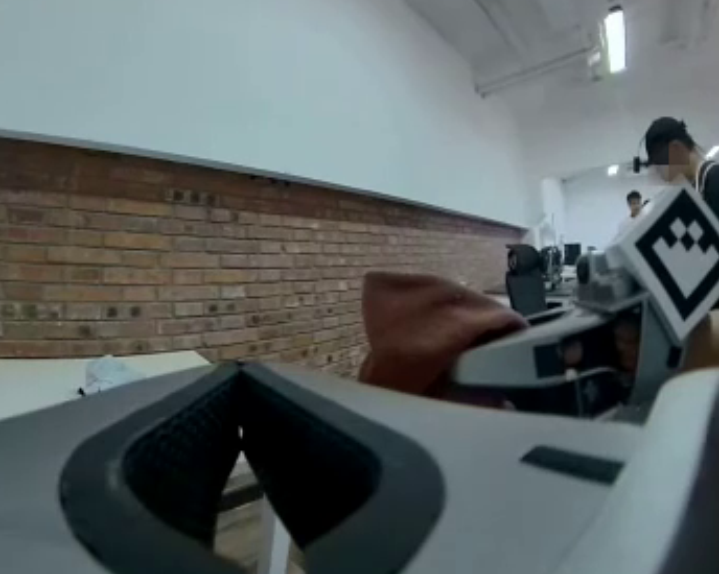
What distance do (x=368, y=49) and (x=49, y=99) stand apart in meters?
1.817

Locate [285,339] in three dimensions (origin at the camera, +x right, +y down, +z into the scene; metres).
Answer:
(-0.319, 0.241, 1.431)

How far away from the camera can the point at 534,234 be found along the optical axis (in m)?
4.556

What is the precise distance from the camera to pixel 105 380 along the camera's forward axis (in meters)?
0.555

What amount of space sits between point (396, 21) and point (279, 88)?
1586mm

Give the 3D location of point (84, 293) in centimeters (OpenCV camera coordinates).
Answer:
(-83.9, 6.8, 76.3)

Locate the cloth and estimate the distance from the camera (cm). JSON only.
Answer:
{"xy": [427, 326], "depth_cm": 21.4}

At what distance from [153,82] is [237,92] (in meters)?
0.342

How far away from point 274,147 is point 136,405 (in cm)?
126.3

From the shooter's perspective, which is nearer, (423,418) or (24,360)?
(423,418)

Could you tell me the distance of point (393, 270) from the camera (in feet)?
6.847

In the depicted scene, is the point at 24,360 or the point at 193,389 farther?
the point at 24,360

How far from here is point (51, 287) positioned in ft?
2.220

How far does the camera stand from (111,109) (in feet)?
2.125

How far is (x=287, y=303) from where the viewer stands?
1428mm

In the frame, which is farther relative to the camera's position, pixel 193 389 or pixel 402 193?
pixel 402 193

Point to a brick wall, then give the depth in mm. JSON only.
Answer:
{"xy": [116, 274], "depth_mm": 840}

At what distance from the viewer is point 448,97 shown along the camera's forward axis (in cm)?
255.1

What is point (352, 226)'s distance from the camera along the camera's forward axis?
5.831ft
